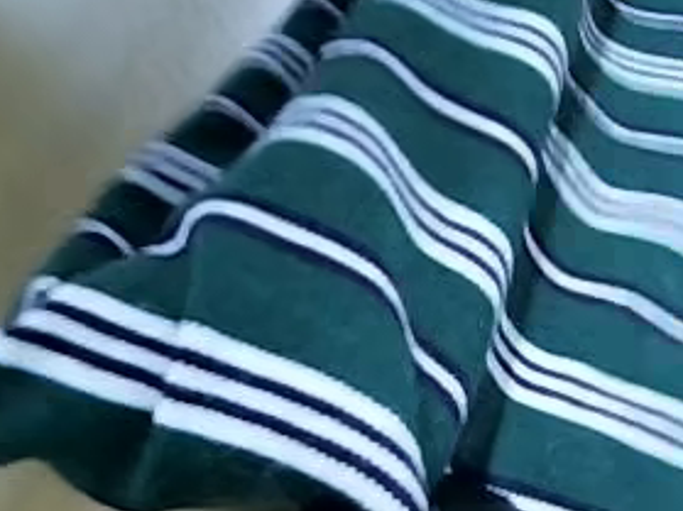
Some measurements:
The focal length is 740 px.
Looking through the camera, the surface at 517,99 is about 12.4 cm away.
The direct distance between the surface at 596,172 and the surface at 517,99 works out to 2.4 cm.
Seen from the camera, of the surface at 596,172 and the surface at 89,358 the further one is the surface at 596,172.
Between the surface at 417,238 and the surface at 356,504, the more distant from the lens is the surface at 417,238.
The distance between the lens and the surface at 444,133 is 11.5 cm.
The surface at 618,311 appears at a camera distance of 12.1 cm.
